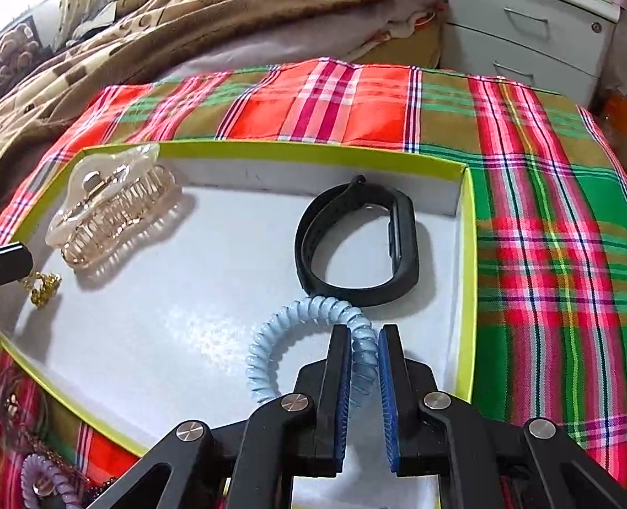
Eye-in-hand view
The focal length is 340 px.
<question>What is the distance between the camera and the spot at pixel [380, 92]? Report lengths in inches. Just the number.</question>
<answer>9.3</answer>
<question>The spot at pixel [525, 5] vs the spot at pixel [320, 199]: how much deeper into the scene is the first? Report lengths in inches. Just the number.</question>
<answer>11.4</answer>
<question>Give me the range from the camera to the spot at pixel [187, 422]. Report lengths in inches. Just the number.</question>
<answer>2.8</answer>
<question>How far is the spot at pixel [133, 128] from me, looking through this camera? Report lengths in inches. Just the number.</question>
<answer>11.1</answer>
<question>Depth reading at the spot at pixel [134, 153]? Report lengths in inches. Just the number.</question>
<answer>7.2</answer>
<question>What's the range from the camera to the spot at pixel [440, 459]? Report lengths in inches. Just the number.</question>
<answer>2.4</answer>
